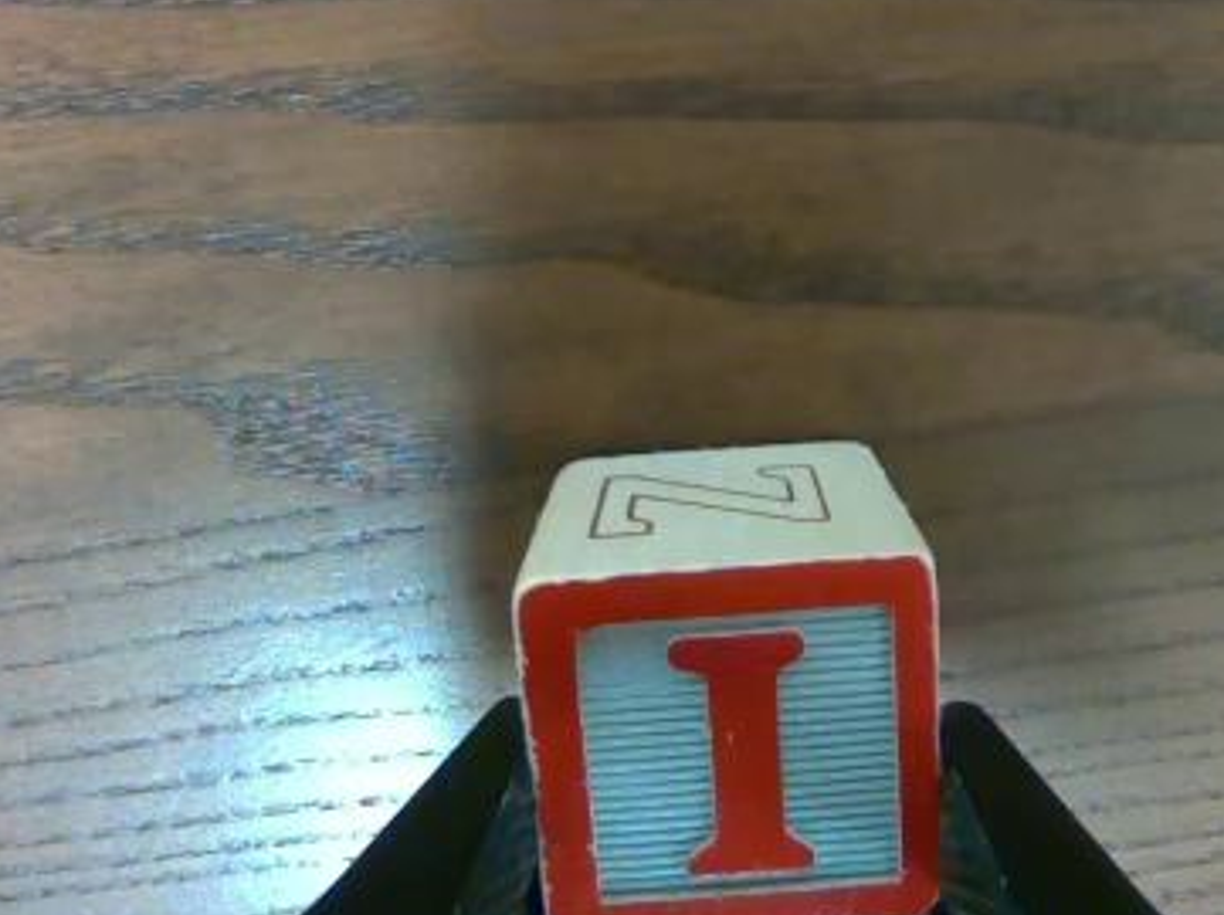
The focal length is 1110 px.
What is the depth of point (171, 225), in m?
0.104
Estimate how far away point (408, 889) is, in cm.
6.2
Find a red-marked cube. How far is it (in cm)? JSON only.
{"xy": [727, 577], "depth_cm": 8.0}
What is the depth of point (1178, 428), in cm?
11.0
